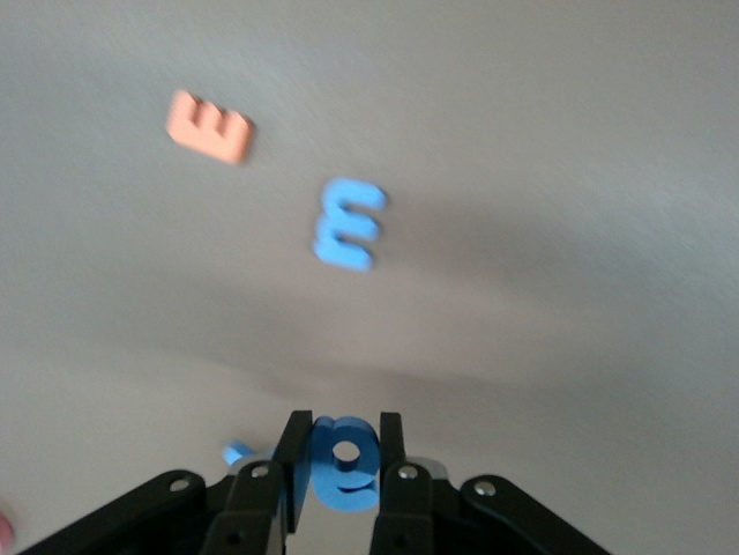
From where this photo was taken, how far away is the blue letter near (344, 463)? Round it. Somewhere near 15 centimetres.
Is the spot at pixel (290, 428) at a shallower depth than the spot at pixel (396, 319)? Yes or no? yes
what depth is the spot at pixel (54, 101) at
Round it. Close to 20 centimetres.
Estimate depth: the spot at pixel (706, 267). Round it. The spot at pixel (706, 267) sits about 20 centimetres away.
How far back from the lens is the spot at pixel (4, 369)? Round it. I'd estimate 23 centimetres.
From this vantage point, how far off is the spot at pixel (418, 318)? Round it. The depth is 21 centimetres.
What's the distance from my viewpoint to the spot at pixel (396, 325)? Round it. Somewhere near 21 centimetres.
